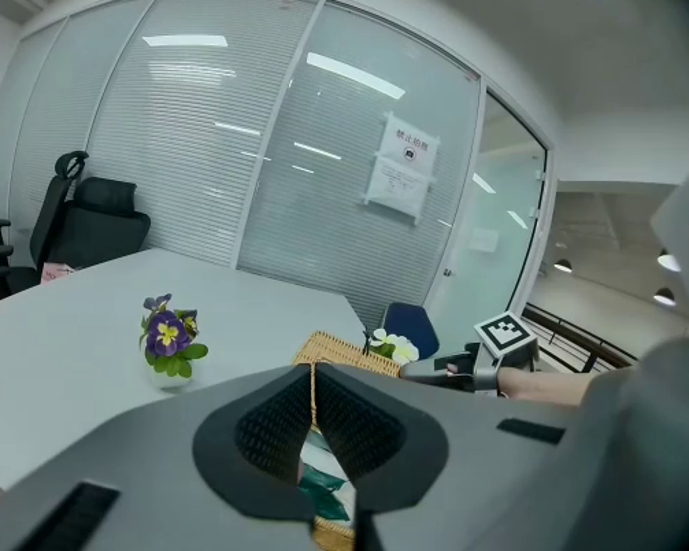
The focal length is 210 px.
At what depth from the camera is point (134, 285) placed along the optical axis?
17.12 inches

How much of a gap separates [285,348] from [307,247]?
59.2 centimetres

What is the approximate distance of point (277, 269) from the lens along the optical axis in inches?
38.38

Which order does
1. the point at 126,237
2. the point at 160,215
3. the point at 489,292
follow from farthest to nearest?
the point at 489,292 > the point at 160,215 > the point at 126,237

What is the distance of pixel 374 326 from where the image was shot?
1.21 metres

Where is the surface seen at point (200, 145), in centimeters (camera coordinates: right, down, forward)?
(-64.5, -60.2, 70.5)

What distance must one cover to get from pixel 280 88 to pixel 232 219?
0.68 meters

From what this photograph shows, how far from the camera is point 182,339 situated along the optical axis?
0.22m

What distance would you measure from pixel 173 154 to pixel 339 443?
46.48 inches

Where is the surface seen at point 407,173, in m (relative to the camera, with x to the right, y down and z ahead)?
(0.341, -0.528, 1.009)

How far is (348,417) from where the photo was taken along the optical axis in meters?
0.08

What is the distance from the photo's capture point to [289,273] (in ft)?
3.27

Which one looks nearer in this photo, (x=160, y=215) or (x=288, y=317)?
(x=288, y=317)

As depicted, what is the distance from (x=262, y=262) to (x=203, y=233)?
32.0 centimetres

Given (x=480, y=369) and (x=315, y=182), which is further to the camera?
(x=315, y=182)

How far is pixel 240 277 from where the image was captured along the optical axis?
0.82 metres

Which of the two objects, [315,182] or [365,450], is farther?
[315,182]

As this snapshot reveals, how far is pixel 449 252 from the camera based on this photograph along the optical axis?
1.20 metres

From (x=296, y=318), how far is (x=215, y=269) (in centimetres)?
47.4

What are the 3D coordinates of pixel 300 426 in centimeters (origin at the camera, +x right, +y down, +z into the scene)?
(-2.0, 7.7, 9.1)

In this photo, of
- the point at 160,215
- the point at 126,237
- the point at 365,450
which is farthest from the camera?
the point at 160,215

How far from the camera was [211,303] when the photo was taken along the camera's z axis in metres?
0.55

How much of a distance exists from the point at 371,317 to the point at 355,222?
542mm
